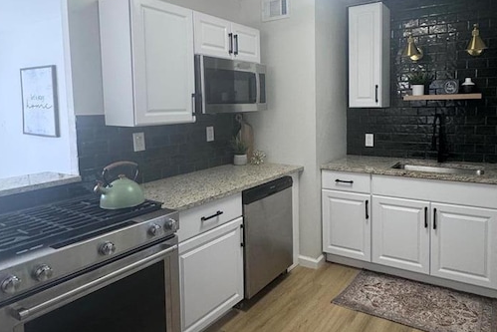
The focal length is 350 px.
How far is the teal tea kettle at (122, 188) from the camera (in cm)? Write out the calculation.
Edges: (93, 190), (143, 190)
True size ~ 24.8 cm
Size in pixels = 143 - 93 = 50 px
Distance = focal length * true size / size in pixels = 350 * 24.8 / 50 = 173.6 cm
